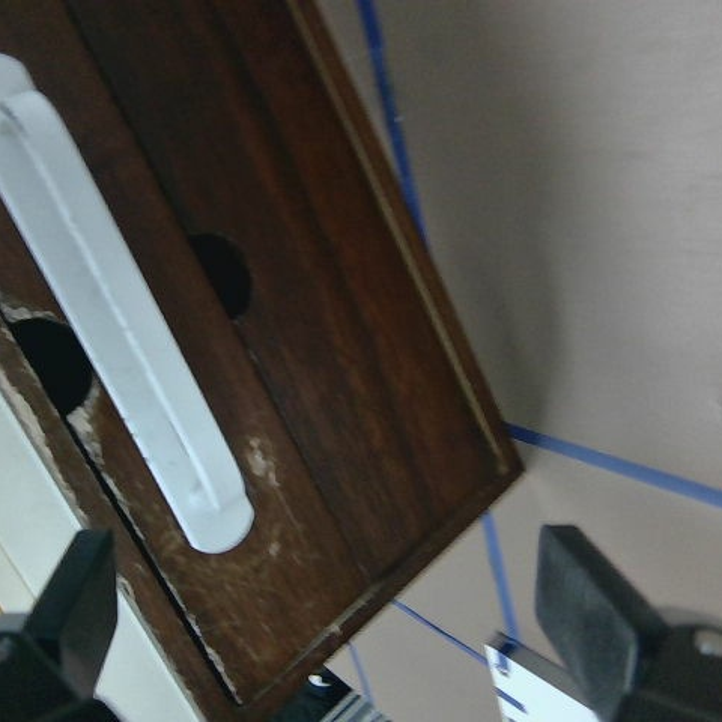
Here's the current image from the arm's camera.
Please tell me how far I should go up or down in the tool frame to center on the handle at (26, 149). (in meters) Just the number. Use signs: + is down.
-0.090

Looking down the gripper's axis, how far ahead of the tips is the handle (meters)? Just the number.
0.091

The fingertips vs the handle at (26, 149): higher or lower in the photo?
lower

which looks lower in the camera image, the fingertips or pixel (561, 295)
the fingertips

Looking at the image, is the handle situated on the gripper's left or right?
left

